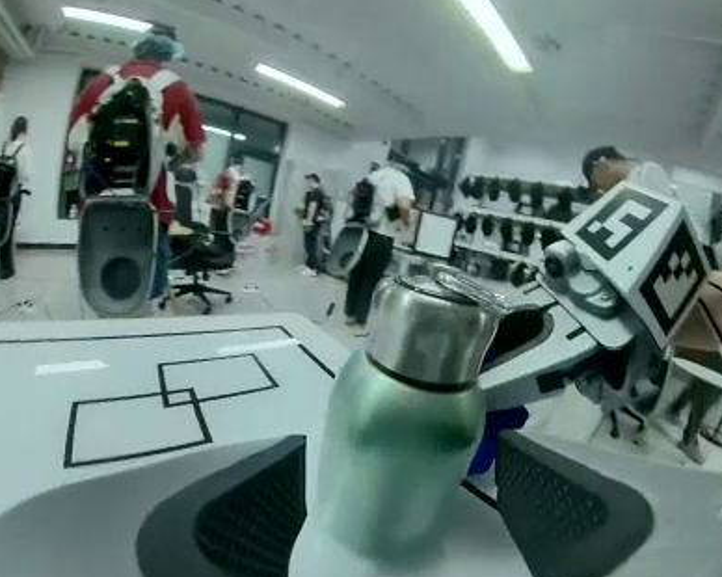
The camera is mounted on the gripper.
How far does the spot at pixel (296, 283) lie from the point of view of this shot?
12 ft
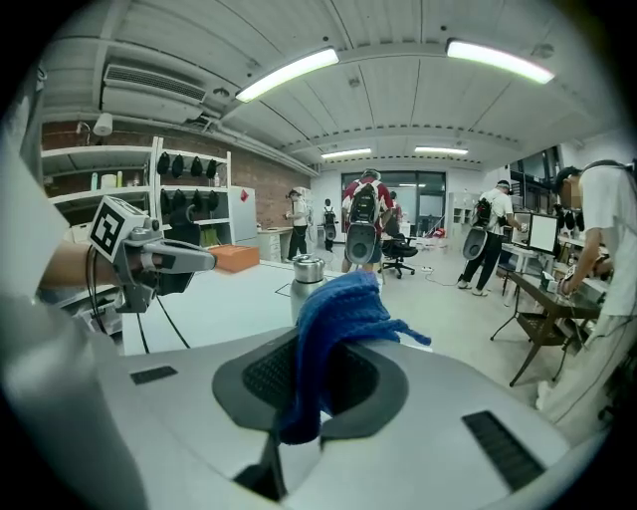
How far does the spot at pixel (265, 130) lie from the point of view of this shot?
9 ft
